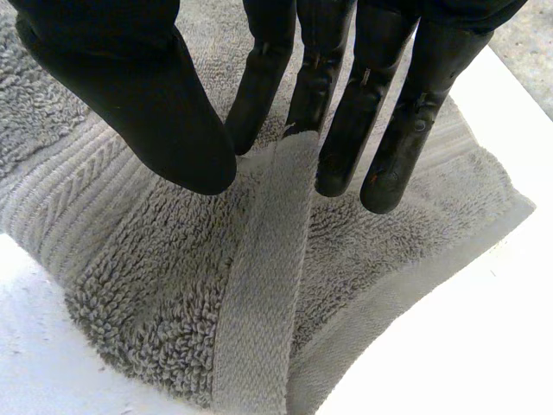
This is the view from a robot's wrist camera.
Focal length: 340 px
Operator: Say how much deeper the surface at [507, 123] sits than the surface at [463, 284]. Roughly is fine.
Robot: 168 millimeters behind.
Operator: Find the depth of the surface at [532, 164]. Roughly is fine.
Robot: About 353 millimeters from the camera.
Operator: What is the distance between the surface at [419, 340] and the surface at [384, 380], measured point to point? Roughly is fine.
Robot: Looks like 33 millimeters.
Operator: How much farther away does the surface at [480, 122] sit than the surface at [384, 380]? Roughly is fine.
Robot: About 188 millimeters further away.
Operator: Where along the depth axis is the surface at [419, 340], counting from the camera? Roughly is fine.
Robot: I'd say 173 millimeters.
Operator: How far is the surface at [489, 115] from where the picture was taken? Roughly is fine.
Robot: 359 millimeters.
